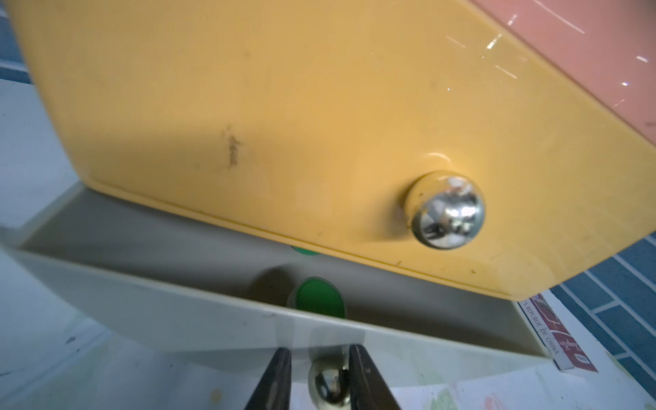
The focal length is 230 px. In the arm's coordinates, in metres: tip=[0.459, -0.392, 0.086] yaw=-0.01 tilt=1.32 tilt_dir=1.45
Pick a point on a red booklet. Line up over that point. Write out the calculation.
Red booklet: pixel (557, 333)
Going straight down, the gripper lands at: (320, 349)
Error right in the image ≈ 0.354 m
Error up in the image ≈ 0.088 m
Image right, in the arm's axes = (cos(yaw), sin(yaw)) = (cos(-0.01), sin(-0.01)) = (1.000, -0.010)
Image up, in the arm's axes = (-sin(yaw), cos(yaw)) = (0.010, 1.000)
Move = error right * image right + error up * image up = 0.354 * (1.000, -0.010) + 0.088 * (0.010, 1.000) = (0.355, 0.084) m
Goal = tip + move = (0.459, -0.392) + (0.355, 0.084) = (0.814, -0.308) m
Distance to move = sqrt(0.355^2 + 0.084^2) = 0.365 m
Already lined up (within 0.02 m)? 0.365 >= 0.02, so no
